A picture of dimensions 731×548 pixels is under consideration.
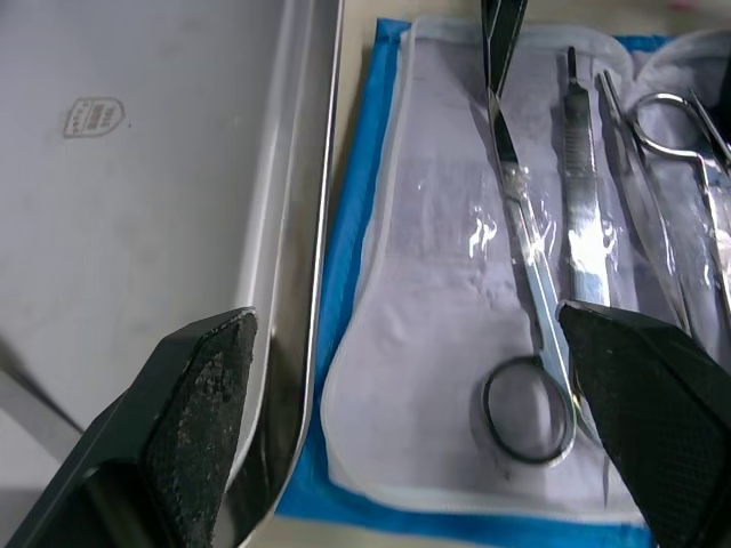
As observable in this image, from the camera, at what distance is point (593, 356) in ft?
0.286

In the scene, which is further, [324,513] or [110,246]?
[110,246]

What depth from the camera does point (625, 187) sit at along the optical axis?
13.3cm

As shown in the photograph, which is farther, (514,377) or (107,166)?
(107,166)

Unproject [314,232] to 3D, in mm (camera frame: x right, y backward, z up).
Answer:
(-15, -125, 12)

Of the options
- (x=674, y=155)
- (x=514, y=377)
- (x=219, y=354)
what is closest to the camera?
(x=219, y=354)

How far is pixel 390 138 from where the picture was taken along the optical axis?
0.463ft

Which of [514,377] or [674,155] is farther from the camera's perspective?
[674,155]

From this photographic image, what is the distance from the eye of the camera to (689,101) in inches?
5.69

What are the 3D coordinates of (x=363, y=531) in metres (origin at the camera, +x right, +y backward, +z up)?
(-0.001, -0.096, -0.055)

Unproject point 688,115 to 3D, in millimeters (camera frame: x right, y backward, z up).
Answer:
(103, -142, 52)

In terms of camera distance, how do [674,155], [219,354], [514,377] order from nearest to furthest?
[219,354]
[514,377]
[674,155]

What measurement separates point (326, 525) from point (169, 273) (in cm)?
7.5

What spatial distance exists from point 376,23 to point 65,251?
0.131 metres

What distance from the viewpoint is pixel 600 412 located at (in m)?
0.085

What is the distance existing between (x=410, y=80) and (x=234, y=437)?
0.409 ft

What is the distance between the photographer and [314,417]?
0.108 meters

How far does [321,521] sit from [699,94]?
0.173m

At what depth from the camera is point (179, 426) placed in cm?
6.4

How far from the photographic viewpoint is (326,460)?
0.103 meters

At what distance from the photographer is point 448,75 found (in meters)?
0.153

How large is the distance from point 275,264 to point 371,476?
0.059 meters

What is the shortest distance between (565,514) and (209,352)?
0.263 feet
